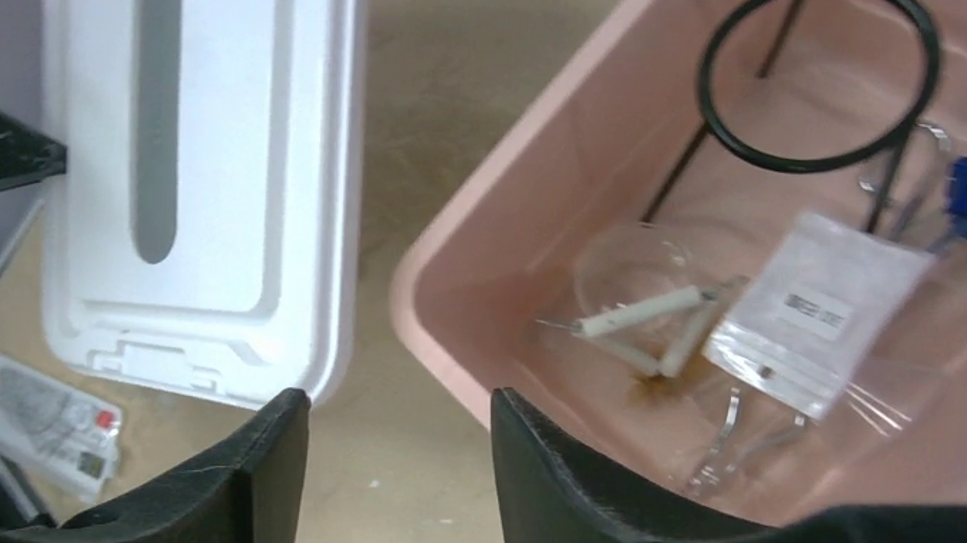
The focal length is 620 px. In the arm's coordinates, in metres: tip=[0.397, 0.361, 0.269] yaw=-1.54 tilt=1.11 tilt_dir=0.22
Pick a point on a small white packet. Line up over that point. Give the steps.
Small white packet: pixel (791, 339)
Where the gripper would land: (547, 426)
Offset right in the picture: about 0.124 m
Offset up in the picture: about 0.037 m
Picture right, in the arm's axes = (cos(yaw), sin(yaw)) = (cos(-1.54), sin(-1.54)) = (0.031, -1.000)
Picture up, in the arm's axes = (-sin(yaw), cos(yaw)) = (1.000, 0.031)
Move = offset right * picture right + offset up * picture up = 0.124 * (0.031, -1.000) + 0.037 * (1.000, 0.031) = (0.041, -0.123) m
New position = tip + move = (0.397, 0.361) + (0.041, -0.123) = (0.438, 0.238) m
Length of the move = sqrt(0.041^2 + (-0.123)^2) = 0.130 m
Lined up to begin with (within 0.02 m)? 0.130 >= 0.02, so no
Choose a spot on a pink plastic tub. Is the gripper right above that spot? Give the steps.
Pink plastic tub: pixel (564, 185)
Where the gripper would land: (547, 426)
Offset right in the picture: about 0.027 m
Offset up in the picture: about 0.115 m
Picture right, in the arm's axes = (cos(yaw), sin(yaw)) = (cos(-1.54), sin(-1.54)) = (0.031, -1.000)
Picture up, in the arm's axes = (-sin(yaw), cos(yaw)) = (1.000, 0.031)
Move = offset right * picture right + offset up * picture up = 0.027 * (0.031, -1.000) + 0.115 * (1.000, 0.031) = (0.116, -0.023) m
New position = tip + move = (0.397, 0.361) + (0.116, -0.023) = (0.513, 0.338) m
Length of the move = sqrt(0.116^2 + (-0.023)^2) = 0.118 m
Lined up (within 0.02 m)? 0.118 >= 0.02, so no
